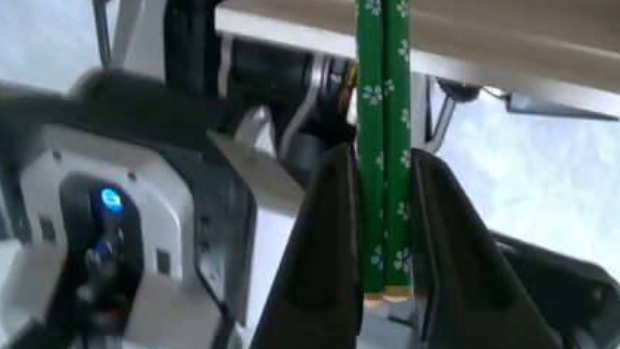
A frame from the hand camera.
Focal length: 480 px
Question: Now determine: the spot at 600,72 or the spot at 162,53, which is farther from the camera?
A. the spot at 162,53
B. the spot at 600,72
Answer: A

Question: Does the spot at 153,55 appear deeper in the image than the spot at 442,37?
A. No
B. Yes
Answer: B

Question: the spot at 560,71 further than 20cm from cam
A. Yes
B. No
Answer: A

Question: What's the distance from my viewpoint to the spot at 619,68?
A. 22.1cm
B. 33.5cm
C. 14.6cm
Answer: B

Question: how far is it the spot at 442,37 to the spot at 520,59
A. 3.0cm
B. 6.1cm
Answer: B

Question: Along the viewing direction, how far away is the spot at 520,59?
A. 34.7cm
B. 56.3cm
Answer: A

